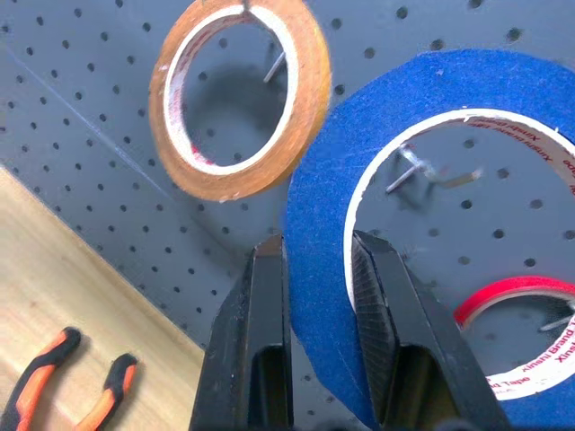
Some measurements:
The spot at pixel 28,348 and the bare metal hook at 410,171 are twenty-six centimetres apart.
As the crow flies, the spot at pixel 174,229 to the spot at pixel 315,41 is seventeen centimetres.
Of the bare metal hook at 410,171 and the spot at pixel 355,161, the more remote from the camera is the bare metal hook at 410,171.
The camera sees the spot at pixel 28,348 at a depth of twenty-three centimetres.
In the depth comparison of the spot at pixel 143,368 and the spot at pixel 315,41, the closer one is the spot at pixel 315,41.
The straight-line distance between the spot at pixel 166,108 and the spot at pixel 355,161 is thirteen centimetres.
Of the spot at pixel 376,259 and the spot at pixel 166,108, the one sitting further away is the spot at pixel 166,108.
